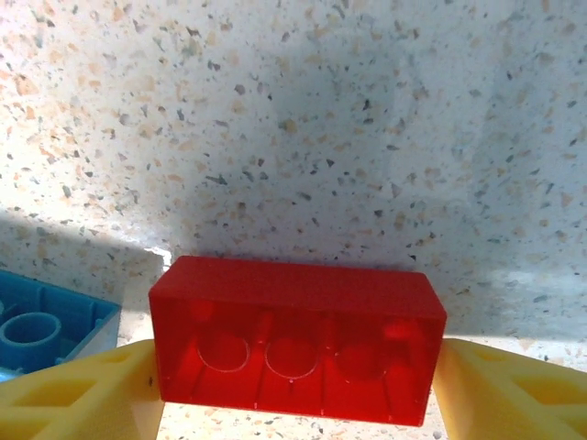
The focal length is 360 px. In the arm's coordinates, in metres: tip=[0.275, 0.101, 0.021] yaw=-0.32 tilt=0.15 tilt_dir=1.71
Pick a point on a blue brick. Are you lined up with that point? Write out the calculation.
Blue brick: pixel (37, 325)
Going straight down, the gripper lands at: (300, 356)
Offset right in the image ≈ -0.076 m
Offset up in the image ≈ 0.003 m
Image right, in the arm's axes = (cos(yaw), sin(yaw)) = (cos(-0.32), sin(-0.32)) = (0.949, -0.315)
Image up, in the arm's axes = (-sin(yaw), cos(yaw)) = (0.315, 0.949)
Move = offset right · image right + offset up · image up = -0.076 · (0.949, -0.315) + 0.003 · (0.315, 0.949) = (-0.071, 0.027) m
New position = tip + move = (0.275, 0.101) + (-0.071, 0.027) = (0.204, 0.128) m
Length of the move = √((-0.071)² + 0.027²) = 0.076 m
Lined up (within 0.02 m)? 0.076 ≥ 0.02, so no
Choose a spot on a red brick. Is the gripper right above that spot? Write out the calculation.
Red brick: pixel (294, 321)
Going straight down, the gripper lands at: (300, 356)
Offset right in the image ≈ -0.001 m
Offset up in the image ≈ 0.015 m
Image right, in the arm's axes = (cos(yaw), sin(yaw)) = (cos(-0.32), sin(-0.32)) = (0.949, -0.315)
Image up, in the arm's axes = (-sin(yaw), cos(yaw)) = (0.315, 0.949)
Move = offset right · image right + offset up · image up = -0.001 · (0.949, -0.315) + 0.015 · (0.315, 0.949) = (0.004, 0.015) m
New position = tip + move = (0.275, 0.101) + (0.004, 0.015) = (0.279, 0.116) m
Length of the move = √(0.004² + 0.015²) = 0.016 m
Lined up (within 0.02 m)? 0.016 < 0.02, so yes
